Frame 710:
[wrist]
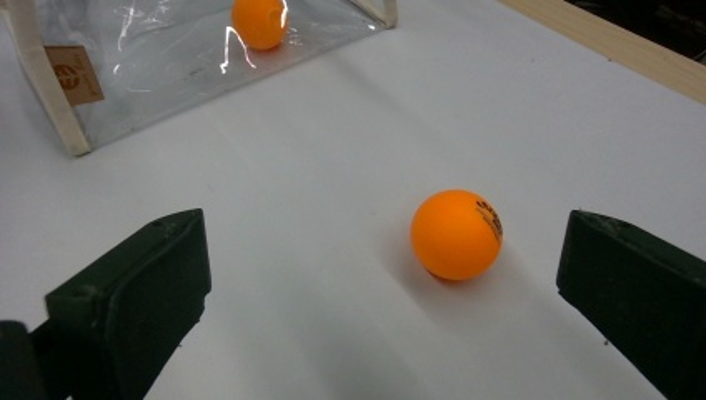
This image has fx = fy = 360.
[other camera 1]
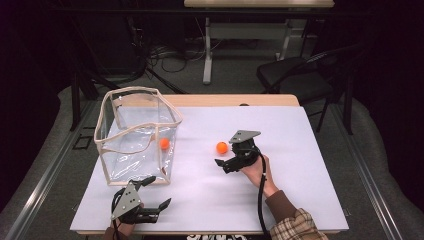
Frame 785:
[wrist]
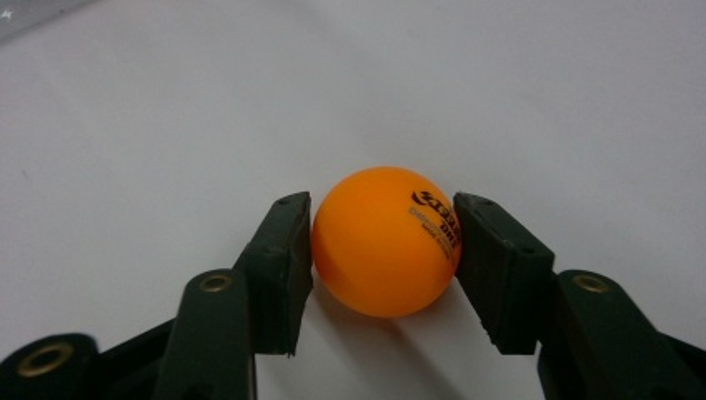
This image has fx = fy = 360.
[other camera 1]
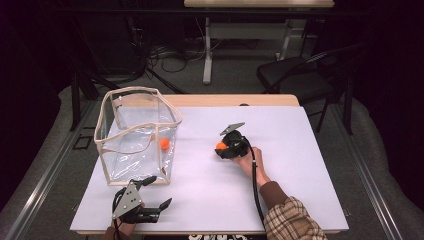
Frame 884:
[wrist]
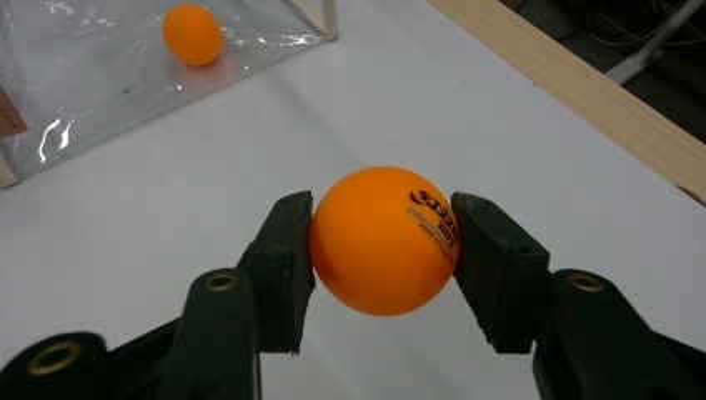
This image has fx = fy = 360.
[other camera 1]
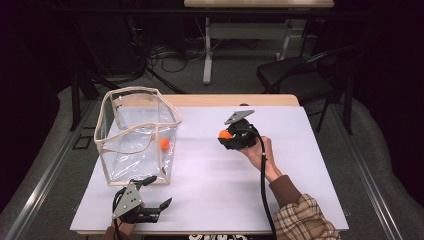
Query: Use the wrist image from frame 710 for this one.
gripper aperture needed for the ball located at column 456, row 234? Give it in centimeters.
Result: 3.8
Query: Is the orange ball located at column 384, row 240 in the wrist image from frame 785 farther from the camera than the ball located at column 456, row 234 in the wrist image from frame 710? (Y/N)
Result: N.
